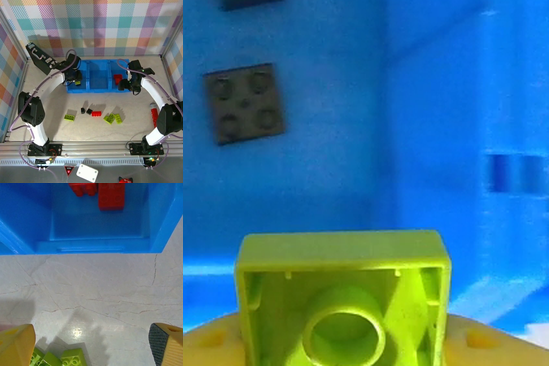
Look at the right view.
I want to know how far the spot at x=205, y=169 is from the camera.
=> Around 231 millimetres.
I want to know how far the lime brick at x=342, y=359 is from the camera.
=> Around 81 millimetres.
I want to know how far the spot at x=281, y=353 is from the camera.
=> Around 82 millimetres.
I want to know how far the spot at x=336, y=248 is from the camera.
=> Around 78 millimetres.
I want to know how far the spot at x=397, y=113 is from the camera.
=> Around 218 millimetres.
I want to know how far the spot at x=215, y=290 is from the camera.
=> Around 204 millimetres.
